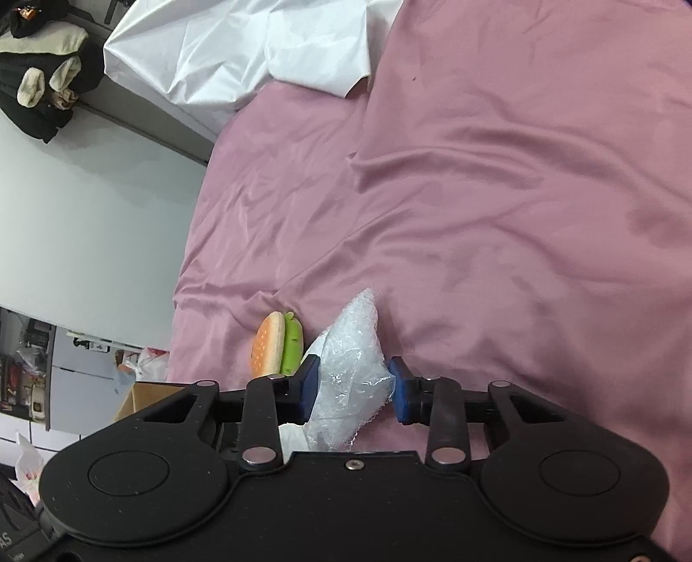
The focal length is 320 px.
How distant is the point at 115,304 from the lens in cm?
105.7

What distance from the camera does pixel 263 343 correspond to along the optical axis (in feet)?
0.696

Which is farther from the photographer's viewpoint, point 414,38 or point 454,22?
point 414,38

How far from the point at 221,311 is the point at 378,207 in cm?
20.0

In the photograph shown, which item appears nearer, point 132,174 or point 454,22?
point 454,22

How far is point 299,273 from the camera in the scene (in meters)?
0.249

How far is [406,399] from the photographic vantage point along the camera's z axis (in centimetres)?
9.7

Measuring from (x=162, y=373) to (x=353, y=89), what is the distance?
1353 millimetres

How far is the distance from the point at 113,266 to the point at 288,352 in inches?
50.53

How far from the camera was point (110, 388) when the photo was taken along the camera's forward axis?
179.2 centimetres

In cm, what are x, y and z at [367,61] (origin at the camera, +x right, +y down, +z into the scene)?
(1.1, -19.7, 23.5)

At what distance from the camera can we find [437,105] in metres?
0.199

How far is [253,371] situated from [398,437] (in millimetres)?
113

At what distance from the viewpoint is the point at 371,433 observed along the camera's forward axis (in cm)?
15.8

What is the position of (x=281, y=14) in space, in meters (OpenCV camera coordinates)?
(-0.118, -0.437, 0.375)

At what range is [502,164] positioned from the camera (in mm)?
156

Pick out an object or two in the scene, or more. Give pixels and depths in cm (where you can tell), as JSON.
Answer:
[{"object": "sheet", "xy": [497, 216], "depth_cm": 15.2}, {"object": "clear bubble-wrap bag", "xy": [350, 368]}]

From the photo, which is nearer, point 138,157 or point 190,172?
point 138,157
